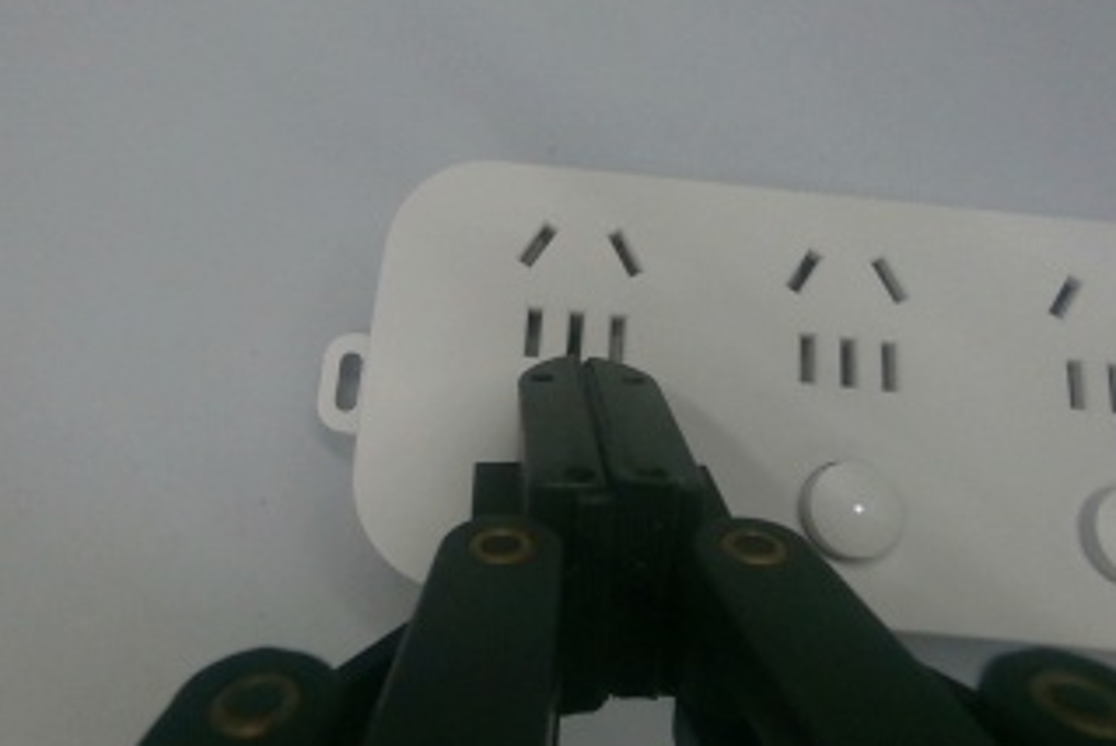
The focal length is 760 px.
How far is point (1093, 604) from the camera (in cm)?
10.8
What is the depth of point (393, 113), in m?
0.159
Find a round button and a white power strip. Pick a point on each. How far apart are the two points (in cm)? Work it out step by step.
Round button: at (855, 509), depth ≈ 10.9 cm
White power strip: at (946, 373), depth ≈ 11.6 cm
Offset across the image ≈ 2.6 cm
Depth offset = 11.6 - 10.9 = 0.7 cm
Straight-line distance = √(offset across the image² + depth offset²) = √(2.6² + 0.7²) = 2.7 cm
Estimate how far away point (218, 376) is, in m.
0.144
